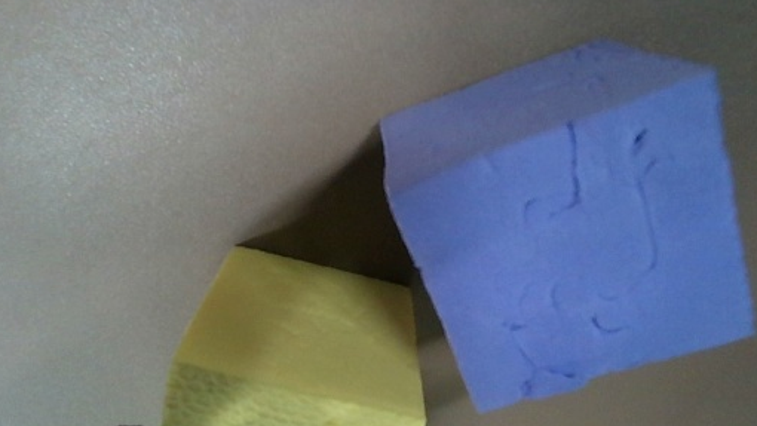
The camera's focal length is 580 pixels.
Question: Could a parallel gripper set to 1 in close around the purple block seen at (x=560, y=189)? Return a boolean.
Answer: False

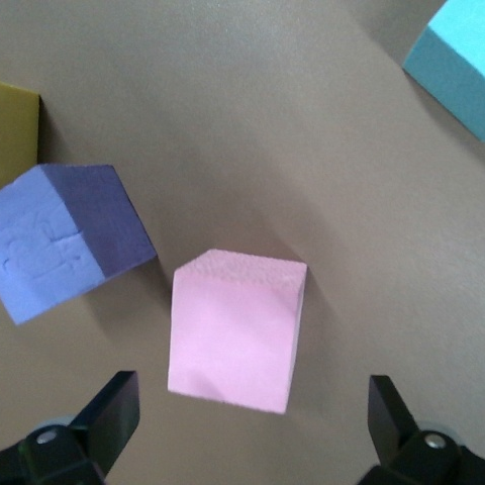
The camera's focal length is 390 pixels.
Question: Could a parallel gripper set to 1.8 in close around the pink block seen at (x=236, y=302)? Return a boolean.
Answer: False

